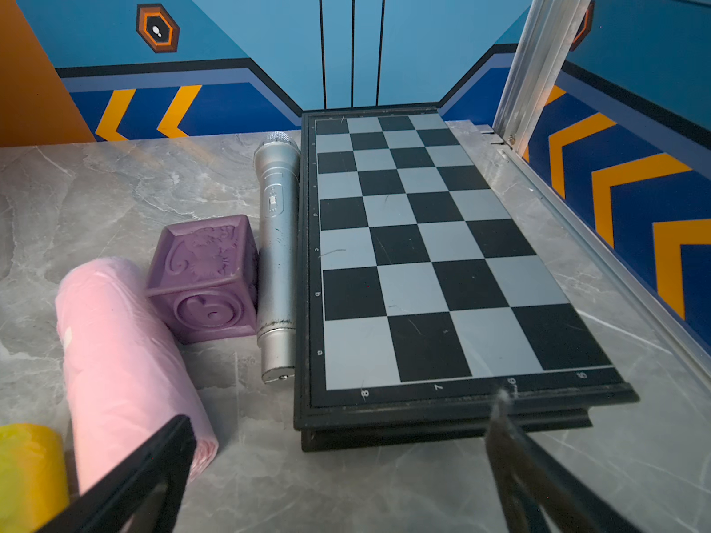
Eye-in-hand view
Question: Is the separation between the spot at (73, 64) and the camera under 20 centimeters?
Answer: no

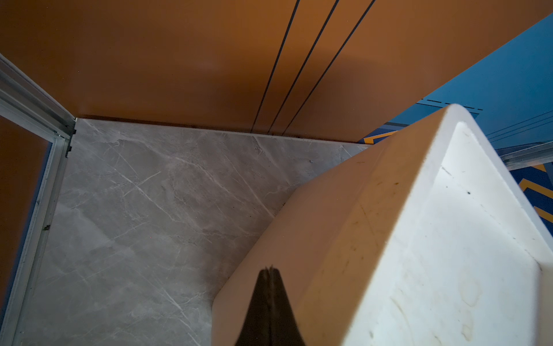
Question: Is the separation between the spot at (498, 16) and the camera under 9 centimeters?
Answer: no

